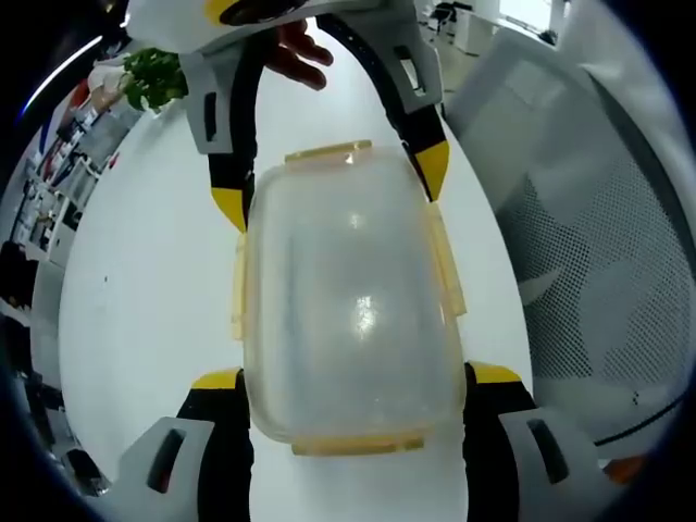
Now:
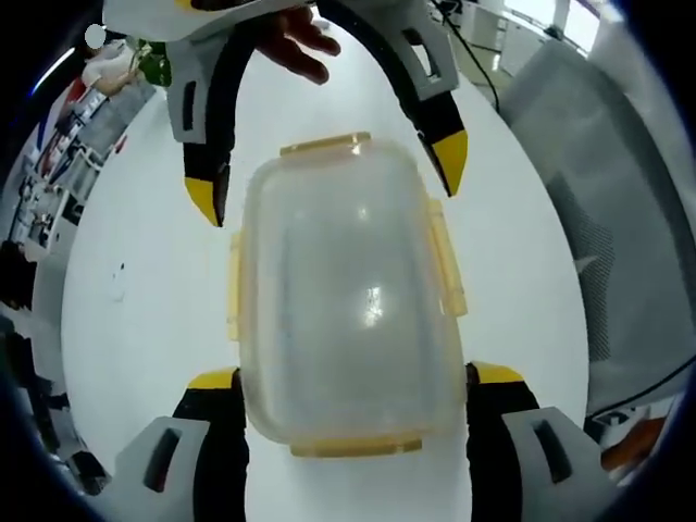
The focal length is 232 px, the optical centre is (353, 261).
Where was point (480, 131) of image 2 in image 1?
hidden
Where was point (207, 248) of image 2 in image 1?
[161, 267]
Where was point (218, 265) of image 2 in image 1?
[166, 282]
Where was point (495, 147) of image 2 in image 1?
hidden
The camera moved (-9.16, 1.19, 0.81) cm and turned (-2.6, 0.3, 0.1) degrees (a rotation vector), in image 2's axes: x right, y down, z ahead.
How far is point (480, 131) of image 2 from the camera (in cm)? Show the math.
In image 1: hidden, so can't triangulate
Depth by eye ≈ 22.8 cm
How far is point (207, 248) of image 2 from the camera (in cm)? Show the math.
In image 1: (161, 267)
Lens distortion: too large to triangulate
Depth by eye ≈ 21.0 cm
